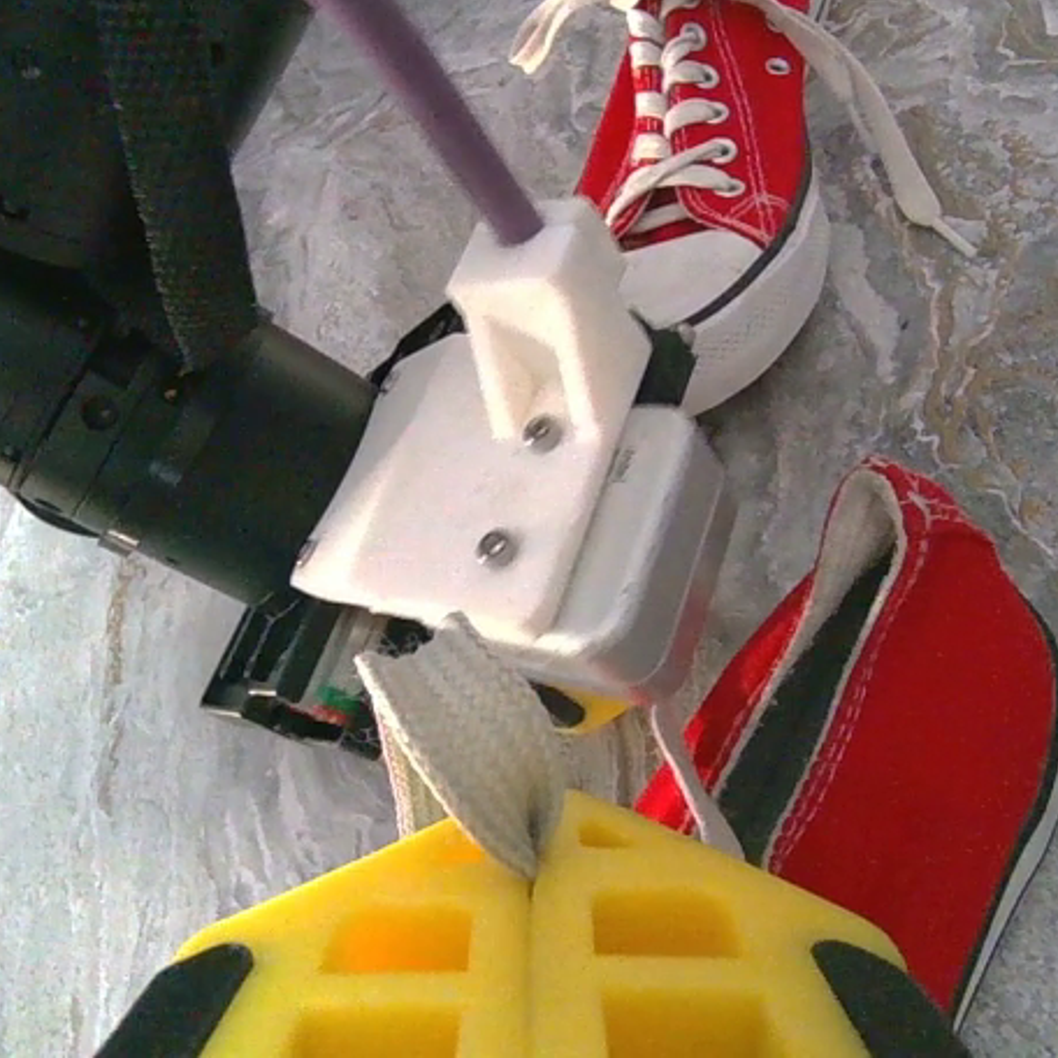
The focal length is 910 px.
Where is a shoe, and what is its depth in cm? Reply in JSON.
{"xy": [885, 743], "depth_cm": 16.3}
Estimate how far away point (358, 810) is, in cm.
27.1
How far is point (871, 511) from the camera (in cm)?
16.4
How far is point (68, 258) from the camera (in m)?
0.140
